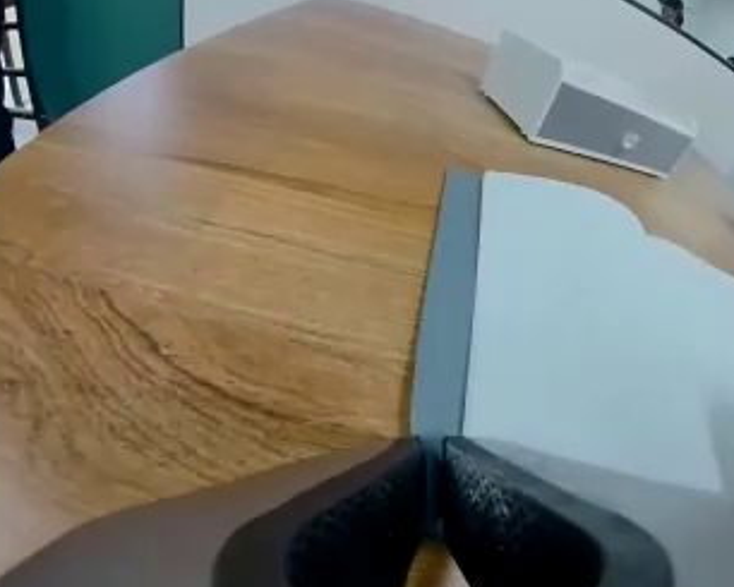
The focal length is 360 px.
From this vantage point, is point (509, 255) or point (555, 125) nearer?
point (509, 255)

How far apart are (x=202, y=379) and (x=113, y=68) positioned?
128.0cm

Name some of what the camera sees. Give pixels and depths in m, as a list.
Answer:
- grey cover strip [447,288]: 0.166 m

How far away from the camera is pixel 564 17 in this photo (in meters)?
0.606

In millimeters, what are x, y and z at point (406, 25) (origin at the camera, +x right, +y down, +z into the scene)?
(60, -511, 586)

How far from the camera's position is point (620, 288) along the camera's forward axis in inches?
7.22

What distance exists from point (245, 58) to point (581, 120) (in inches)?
13.45

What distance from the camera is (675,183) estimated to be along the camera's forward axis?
379 millimetres

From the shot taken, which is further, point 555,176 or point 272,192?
point 555,176

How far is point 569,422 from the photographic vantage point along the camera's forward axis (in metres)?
0.125

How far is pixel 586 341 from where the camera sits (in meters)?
0.153

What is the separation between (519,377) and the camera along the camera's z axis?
0.136m

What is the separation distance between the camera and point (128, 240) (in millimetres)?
154

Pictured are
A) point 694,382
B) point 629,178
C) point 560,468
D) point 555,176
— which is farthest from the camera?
point 629,178

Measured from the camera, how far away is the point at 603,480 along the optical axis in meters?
0.118

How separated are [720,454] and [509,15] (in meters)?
0.884

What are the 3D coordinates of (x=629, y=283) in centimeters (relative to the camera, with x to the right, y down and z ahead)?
(16.1, -0.4, 18.8)

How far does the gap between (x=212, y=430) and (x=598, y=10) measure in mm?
990
